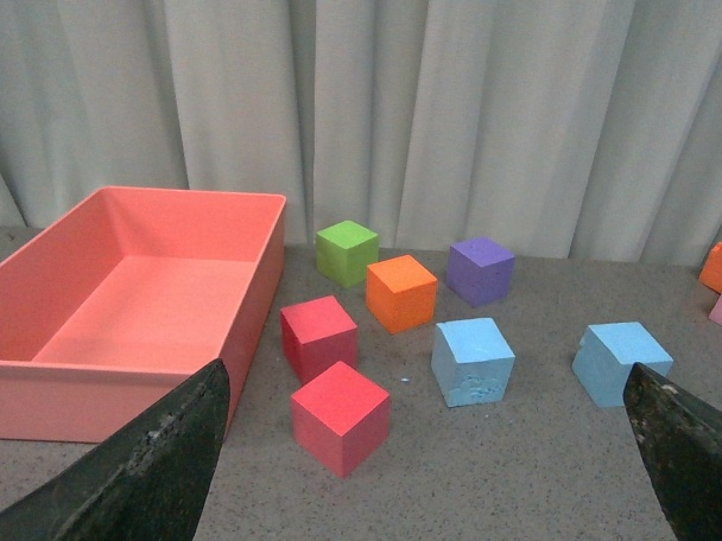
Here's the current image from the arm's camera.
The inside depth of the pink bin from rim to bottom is 3.8in.
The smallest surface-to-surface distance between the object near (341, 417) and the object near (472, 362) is 2.8in.
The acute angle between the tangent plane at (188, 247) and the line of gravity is 1°.
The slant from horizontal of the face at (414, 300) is 90°.
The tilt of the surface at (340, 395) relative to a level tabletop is 1°.
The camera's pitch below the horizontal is 32°.
